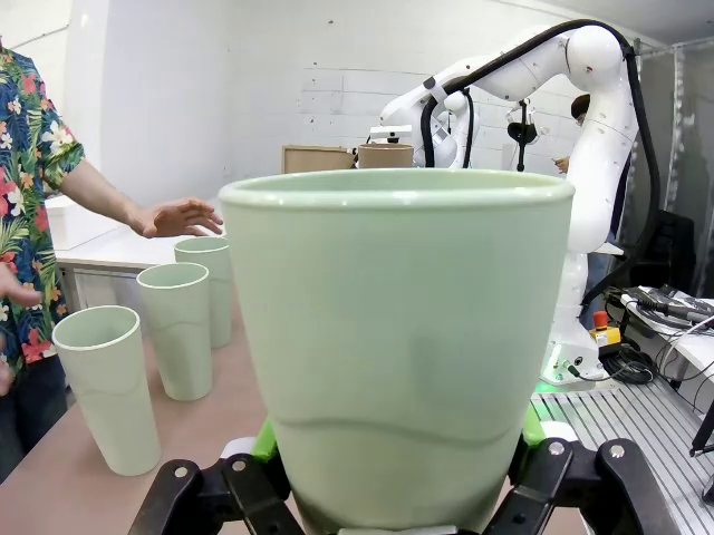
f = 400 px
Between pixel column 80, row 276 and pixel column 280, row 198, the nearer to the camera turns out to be pixel column 280, row 198.
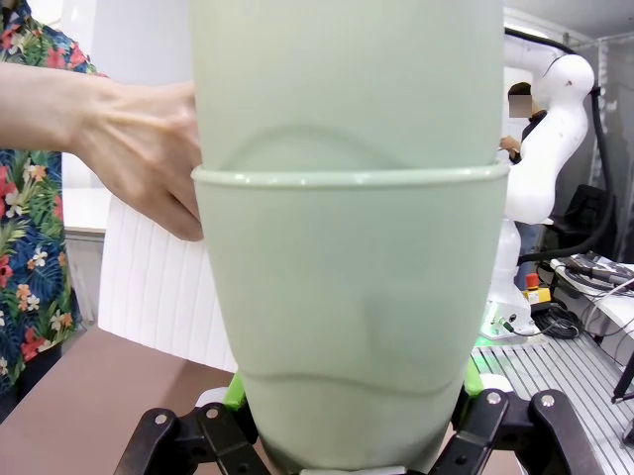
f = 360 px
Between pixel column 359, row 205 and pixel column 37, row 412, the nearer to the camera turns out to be pixel column 359, row 205.
